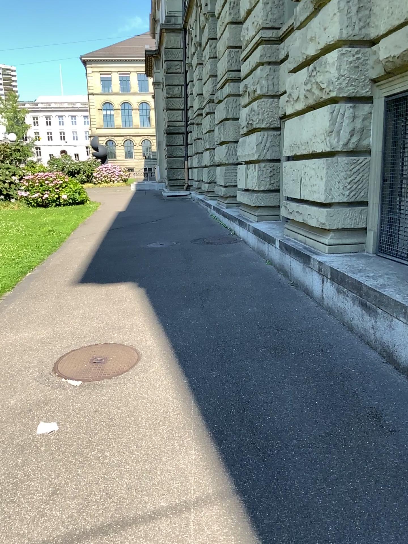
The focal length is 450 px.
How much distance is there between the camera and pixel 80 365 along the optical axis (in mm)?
3461

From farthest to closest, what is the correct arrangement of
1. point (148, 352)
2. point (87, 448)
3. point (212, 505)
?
1. point (148, 352)
2. point (87, 448)
3. point (212, 505)

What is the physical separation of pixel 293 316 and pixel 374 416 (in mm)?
1744

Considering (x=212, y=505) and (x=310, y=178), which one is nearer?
(x=212, y=505)

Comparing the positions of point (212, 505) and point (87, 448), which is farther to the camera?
point (87, 448)

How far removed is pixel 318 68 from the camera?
4.63 metres

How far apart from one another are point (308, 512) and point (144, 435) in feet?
3.31

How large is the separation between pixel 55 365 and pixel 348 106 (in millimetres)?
3636

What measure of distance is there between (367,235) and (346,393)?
7.37 ft

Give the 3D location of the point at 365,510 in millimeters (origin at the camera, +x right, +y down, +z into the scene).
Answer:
(698, 1049, 1946)

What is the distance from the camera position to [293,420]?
2.62 meters

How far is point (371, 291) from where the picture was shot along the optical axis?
3.52m

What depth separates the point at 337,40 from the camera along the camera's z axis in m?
4.47

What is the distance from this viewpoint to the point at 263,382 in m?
3.09

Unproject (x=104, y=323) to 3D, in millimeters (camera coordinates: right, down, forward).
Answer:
(-981, 565, 4488)

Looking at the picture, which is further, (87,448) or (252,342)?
(252,342)

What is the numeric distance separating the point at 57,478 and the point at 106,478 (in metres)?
0.25

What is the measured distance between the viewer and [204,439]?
251 centimetres

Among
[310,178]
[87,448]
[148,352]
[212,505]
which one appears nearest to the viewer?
[212,505]

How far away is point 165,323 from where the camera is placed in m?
4.35

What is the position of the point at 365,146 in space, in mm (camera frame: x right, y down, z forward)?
(1615, -1188, 4504)

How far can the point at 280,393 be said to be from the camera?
2.93 metres

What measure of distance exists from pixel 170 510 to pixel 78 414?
3.36 feet
